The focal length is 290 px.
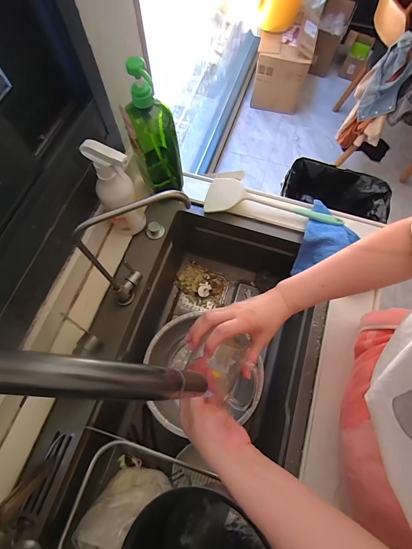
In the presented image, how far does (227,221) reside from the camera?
66.6 centimetres

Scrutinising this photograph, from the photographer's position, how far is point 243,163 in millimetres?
1673

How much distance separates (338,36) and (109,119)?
1.994 metres

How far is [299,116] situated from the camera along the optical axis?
5.832 ft

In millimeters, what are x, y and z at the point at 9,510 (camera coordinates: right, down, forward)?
(-289, 346, 421)

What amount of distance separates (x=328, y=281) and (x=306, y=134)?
162.1 centimetres

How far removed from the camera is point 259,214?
66.0 cm

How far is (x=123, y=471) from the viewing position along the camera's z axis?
51.1 centimetres

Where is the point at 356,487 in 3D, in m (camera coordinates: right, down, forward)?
(0.193, 0.274, 0.368)

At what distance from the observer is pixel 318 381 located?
536 mm

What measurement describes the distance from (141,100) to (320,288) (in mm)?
417

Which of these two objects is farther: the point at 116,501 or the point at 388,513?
the point at 116,501

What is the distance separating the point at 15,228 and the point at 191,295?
455 mm

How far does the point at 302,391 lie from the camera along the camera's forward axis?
1.754ft

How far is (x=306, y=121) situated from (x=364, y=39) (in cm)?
74.6

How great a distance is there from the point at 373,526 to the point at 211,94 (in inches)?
73.22

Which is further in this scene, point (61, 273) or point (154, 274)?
point (154, 274)

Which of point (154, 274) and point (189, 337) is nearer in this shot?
point (189, 337)

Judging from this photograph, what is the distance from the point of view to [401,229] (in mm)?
385

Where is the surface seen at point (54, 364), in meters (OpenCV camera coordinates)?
(-0.100, 0.059, 0.189)

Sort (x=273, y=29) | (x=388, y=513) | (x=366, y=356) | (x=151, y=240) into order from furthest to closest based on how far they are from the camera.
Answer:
(x=273, y=29), (x=151, y=240), (x=366, y=356), (x=388, y=513)

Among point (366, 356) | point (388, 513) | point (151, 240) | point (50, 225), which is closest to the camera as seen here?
point (388, 513)

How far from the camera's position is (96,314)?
0.565 meters
